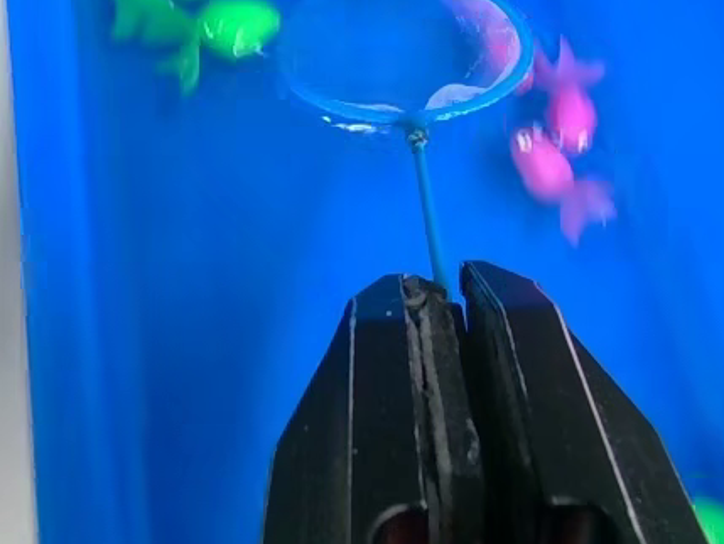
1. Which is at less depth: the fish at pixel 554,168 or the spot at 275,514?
the spot at 275,514
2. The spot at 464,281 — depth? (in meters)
approximately 0.084 meters
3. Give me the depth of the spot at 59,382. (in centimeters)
approximately 10.2 centimeters
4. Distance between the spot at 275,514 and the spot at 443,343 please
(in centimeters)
approximately 2.6 centimeters
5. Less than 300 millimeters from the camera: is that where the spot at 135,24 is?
yes
